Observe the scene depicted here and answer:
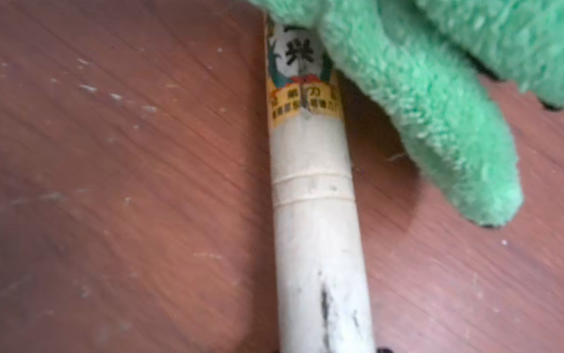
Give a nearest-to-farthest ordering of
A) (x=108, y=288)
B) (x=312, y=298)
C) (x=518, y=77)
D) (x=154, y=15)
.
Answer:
(x=518, y=77), (x=312, y=298), (x=108, y=288), (x=154, y=15)

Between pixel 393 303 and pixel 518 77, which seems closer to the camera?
pixel 518 77

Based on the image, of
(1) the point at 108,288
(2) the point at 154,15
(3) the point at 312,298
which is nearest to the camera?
(3) the point at 312,298

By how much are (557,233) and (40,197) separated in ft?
0.563

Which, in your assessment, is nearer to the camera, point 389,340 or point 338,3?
point 338,3

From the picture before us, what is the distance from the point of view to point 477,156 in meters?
0.075

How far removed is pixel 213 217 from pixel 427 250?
0.231ft

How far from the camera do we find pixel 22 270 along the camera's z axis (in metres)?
0.107

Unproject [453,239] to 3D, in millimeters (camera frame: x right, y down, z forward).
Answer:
(60, 20, 117)

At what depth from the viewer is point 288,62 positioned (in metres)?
0.103

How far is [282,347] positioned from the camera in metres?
0.089

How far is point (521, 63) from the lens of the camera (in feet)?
0.202

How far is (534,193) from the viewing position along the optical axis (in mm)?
125

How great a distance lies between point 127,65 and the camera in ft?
0.408

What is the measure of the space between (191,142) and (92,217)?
34 mm

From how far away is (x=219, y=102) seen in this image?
0.123 m

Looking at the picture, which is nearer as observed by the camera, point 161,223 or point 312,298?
point 312,298

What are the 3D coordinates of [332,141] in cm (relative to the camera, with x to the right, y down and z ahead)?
(1.4, -0.9, 9.7)

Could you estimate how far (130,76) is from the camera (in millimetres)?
123

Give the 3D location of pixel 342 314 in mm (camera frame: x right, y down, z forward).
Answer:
(15, 30, 83)

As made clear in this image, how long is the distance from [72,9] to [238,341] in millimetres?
114

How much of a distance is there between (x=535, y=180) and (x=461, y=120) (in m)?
0.081

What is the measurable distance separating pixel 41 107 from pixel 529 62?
0.132 metres
